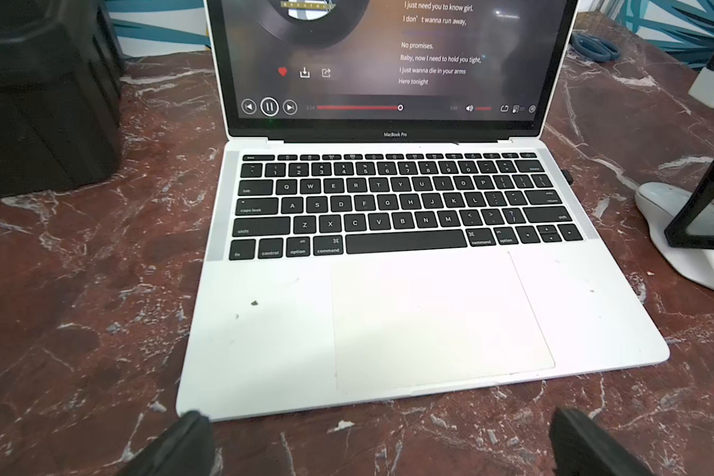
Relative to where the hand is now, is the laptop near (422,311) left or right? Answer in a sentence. It's right for the laptop near (422,311).
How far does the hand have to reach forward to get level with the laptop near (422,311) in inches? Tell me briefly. 4.9 inches in the pointing direction.
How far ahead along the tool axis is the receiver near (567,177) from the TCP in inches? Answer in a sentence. That'd be 10.3 inches.
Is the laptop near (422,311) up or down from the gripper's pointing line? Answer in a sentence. Move down.
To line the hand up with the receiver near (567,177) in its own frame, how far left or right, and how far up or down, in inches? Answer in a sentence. Go 7.1 inches right and 1.2 inches down.
